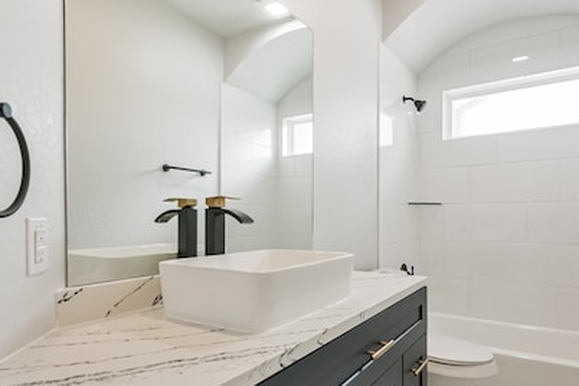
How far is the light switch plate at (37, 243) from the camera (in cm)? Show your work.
Opposite edges: (37, 217), (38, 274)
Physical size: about 12.1 cm
Size in the image = sqrt((38 - 37)^2 + (274 - 217)^2) = 57 px
Focal length: about 380 px
Depth = focal length * physical size / size in the image = 380 * 12.1 / 57 = 80.7 cm
